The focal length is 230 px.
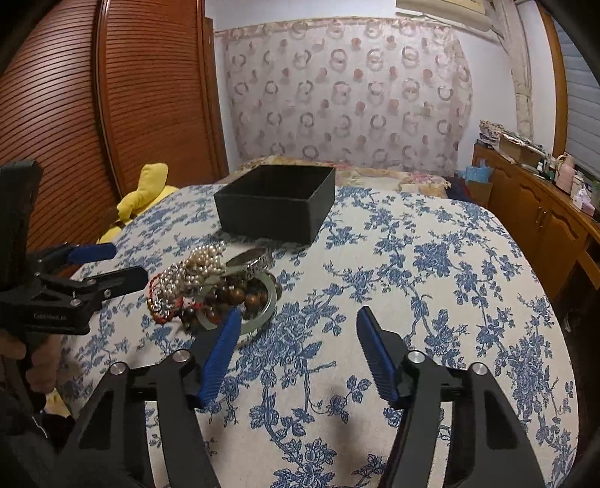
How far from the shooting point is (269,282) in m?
0.197

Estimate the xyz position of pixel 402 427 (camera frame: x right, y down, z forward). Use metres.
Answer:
(0.029, 0.048, 0.046)

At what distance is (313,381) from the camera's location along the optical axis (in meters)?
0.141

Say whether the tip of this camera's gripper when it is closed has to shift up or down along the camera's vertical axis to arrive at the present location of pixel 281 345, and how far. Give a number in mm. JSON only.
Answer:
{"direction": "down", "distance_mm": 34}

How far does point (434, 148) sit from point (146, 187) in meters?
2.137

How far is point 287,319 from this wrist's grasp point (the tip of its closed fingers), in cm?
6.1

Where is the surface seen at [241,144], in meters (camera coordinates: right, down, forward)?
(-0.592, -1.131, 2.164)

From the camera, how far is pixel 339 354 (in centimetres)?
15.6

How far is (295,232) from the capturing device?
262mm

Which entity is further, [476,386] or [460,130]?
[460,130]

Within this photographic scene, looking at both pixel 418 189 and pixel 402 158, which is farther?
pixel 402 158

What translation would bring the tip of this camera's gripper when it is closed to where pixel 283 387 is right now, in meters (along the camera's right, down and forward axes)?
(-0.011, 0.055, 0.010)

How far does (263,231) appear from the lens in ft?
0.912

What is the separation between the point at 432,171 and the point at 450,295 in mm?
2103

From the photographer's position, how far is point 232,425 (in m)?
0.116

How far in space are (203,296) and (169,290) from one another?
44 millimetres

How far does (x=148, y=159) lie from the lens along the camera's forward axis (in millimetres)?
824

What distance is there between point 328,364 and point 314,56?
88.42 inches

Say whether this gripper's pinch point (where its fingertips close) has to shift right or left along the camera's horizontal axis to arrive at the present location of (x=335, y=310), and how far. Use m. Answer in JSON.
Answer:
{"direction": "right", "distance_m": 0.030}

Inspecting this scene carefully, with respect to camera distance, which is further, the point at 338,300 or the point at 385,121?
the point at 385,121

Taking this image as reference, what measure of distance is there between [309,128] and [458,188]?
1.415 meters

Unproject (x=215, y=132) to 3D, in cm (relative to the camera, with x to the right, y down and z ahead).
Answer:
(-53.9, -77.9, 127.5)

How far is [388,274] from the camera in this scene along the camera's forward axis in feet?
0.715

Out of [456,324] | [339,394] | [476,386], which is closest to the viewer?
[476,386]

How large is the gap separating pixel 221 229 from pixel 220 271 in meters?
0.113

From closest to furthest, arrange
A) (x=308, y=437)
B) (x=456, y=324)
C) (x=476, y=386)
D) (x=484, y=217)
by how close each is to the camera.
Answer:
(x=476, y=386), (x=308, y=437), (x=456, y=324), (x=484, y=217)

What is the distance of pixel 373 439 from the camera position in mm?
102
